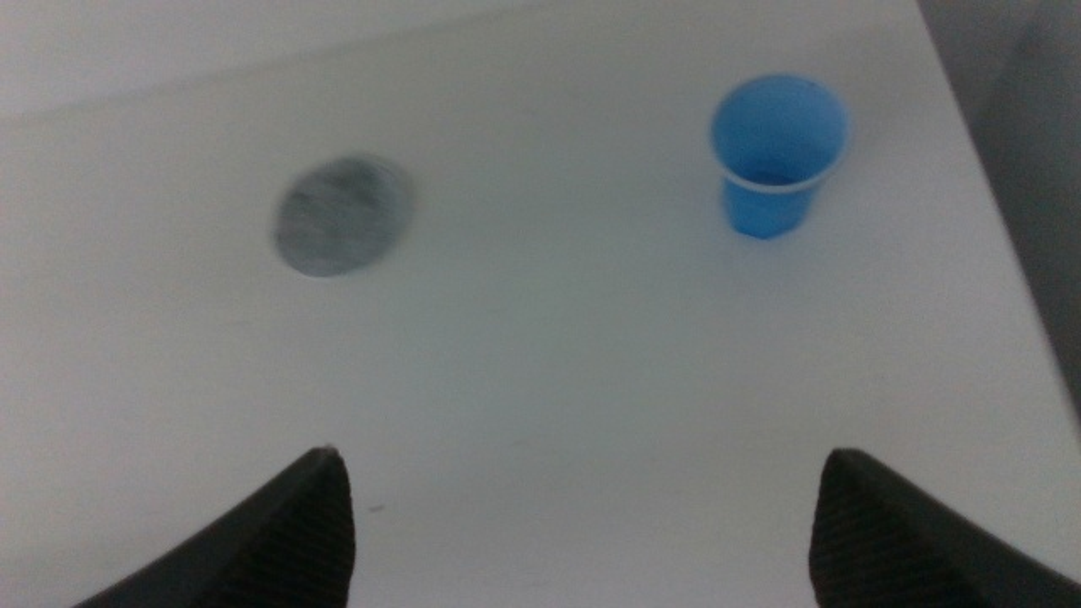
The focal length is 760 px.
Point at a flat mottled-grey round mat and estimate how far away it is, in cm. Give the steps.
Position in the image: (340, 215)
Edge pixels: (276, 243), (412, 188)
Apparent span = sqrt((412 - 276)**2 + (243 - 188)**2) = 147 px
Physical span ~ 10.1 cm
Depth = focal length * physical span / apparent span = 760 * 10.1 / 147 = 52.2 cm
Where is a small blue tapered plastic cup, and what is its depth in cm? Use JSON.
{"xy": [776, 152], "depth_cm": 43.9}
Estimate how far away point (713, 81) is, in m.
0.513
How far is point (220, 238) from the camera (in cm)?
53.7
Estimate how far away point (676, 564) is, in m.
0.393
